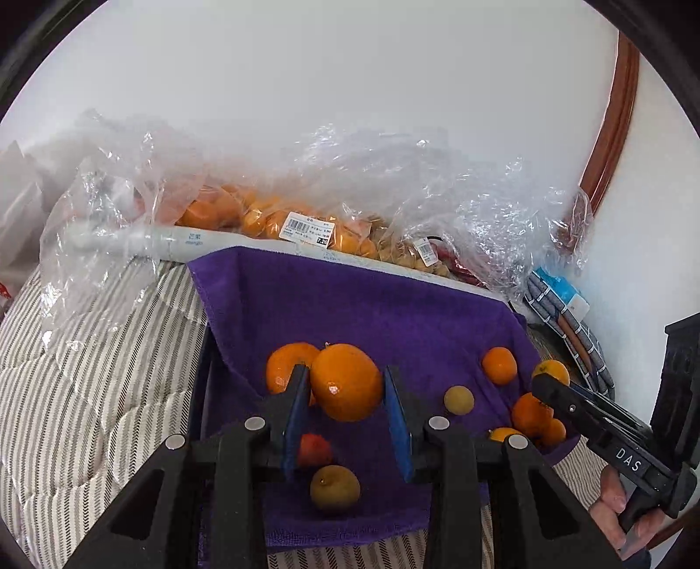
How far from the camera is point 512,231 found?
1.049 ft

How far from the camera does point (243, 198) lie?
0.297m

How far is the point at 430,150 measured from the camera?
0.333m

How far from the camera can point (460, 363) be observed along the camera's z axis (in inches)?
9.32

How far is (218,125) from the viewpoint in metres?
0.263

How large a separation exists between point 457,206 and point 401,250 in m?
0.126

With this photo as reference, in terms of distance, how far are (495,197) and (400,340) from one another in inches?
10.35

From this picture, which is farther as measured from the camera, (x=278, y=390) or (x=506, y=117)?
(x=506, y=117)

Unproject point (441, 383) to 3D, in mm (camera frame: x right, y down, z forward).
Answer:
(82, 69, 214)

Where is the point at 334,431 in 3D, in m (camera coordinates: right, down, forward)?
(-0.008, 0.080, 0.155)

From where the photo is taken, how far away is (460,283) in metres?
0.321

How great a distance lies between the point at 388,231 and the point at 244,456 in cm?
31.6

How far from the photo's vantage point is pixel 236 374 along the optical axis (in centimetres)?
14.2

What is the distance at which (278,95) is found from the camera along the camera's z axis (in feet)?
0.850

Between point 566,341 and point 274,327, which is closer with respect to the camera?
point 274,327

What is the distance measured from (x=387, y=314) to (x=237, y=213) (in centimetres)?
20.7

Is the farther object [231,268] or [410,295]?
[410,295]

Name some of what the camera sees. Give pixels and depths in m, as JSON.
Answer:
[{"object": "red fruit", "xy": [315, 451], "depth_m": 0.125}, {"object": "purple towel", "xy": [372, 306], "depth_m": 0.253}, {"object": "brown-green fruit", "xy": [334, 487], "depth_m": 0.109}]
